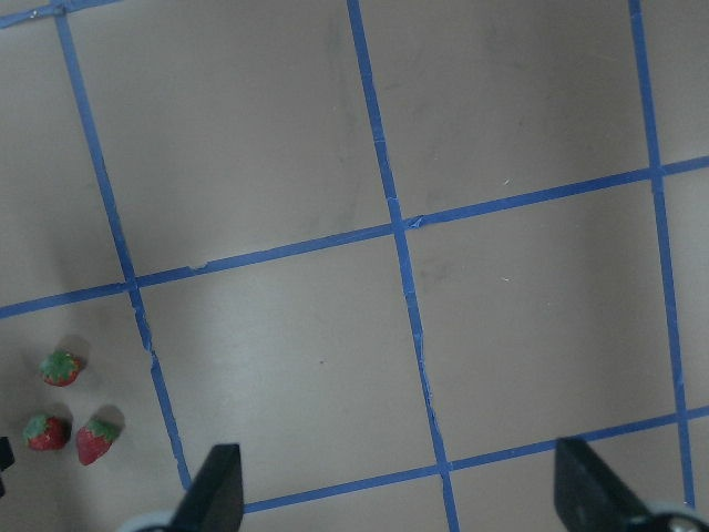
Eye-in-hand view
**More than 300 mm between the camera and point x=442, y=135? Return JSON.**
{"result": true}

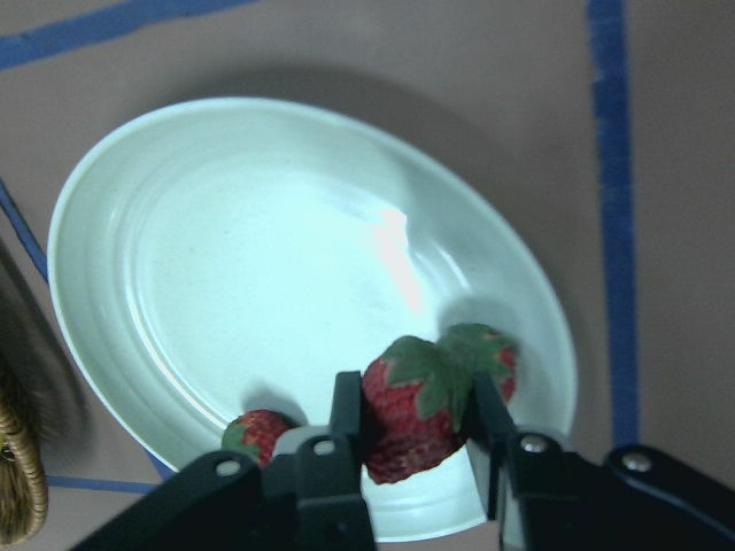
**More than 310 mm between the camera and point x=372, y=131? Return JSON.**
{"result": false}

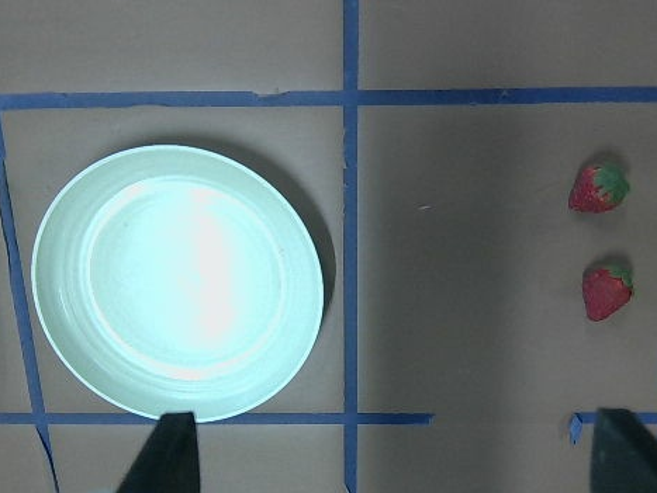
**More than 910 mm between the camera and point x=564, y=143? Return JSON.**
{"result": false}

